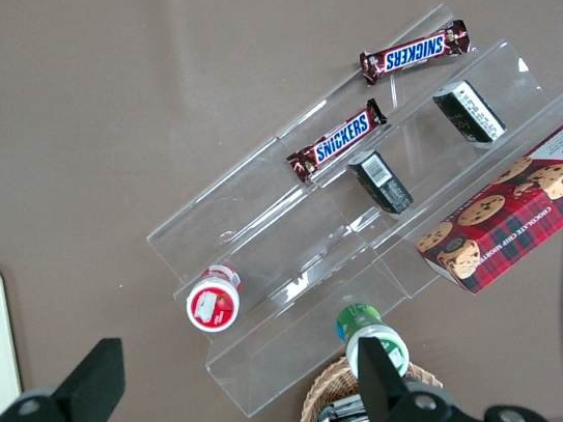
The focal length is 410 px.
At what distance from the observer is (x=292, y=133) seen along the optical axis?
1.915 ft

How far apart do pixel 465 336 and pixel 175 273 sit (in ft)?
1.44

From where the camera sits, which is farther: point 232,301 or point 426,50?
point 426,50

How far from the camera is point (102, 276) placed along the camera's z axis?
0.59m

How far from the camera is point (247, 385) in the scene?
0.51 metres

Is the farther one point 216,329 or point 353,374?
point 353,374

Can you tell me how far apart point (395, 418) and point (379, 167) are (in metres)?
0.36

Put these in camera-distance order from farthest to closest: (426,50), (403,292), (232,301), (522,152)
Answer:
(522,152), (426,50), (403,292), (232,301)

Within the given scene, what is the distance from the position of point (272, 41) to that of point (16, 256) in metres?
0.48

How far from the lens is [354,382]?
0.62m

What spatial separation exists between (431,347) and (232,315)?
354 millimetres

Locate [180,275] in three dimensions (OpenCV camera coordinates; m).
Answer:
(-0.146, 0.093, 0.594)

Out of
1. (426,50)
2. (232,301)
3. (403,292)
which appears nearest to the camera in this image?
(232,301)

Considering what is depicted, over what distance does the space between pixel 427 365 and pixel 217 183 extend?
41.4 centimetres

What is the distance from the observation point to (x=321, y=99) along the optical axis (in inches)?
22.92

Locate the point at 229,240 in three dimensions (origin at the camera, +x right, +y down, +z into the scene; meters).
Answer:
(-0.074, 0.042, 0.591)

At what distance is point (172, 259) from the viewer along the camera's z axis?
1.945 feet

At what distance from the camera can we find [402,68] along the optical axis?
1.862 feet

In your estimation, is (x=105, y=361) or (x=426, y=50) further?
(x=426, y=50)

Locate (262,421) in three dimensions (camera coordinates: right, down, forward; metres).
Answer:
(-0.028, 0.316, 0.628)

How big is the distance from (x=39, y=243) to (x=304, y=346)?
40.0 centimetres

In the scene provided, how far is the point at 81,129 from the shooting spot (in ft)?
1.88

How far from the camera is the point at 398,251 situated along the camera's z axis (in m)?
0.51
